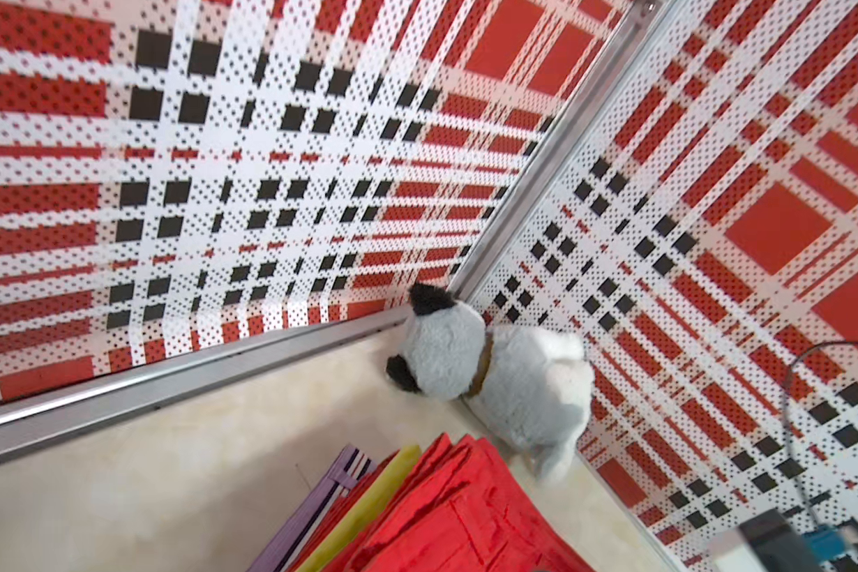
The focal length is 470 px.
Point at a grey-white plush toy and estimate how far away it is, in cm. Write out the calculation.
Position in the image: (522, 375)
Edge pixels: (400, 353), (587, 417)
Size in pixels = √((587 − 400)² + (417 − 353)²) = 198 px
True size ≈ 22.2 cm
Distance = focal length × true size / size in pixels = 470 × 22.2 / 198 = 52.7 cm
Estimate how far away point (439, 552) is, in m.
0.33
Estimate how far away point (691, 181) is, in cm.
55.2
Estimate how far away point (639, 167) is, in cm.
58.5
